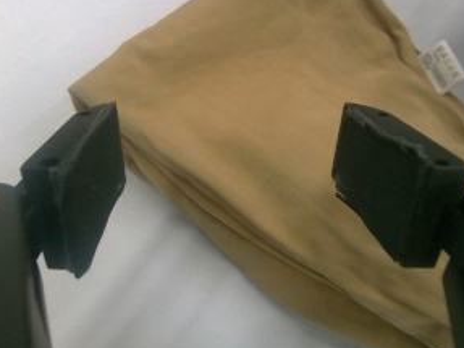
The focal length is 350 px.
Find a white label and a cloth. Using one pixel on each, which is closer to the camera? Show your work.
White label: pixel (445, 65), depth ≈ 19.7 cm
Cloth: pixel (230, 130), depth ≈ 16.7 cm
Compare the depths: 16.7 < 19.7
Closer: cloth
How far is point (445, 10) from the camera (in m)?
0.244
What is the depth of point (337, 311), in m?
0.141
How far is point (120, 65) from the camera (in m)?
0.166
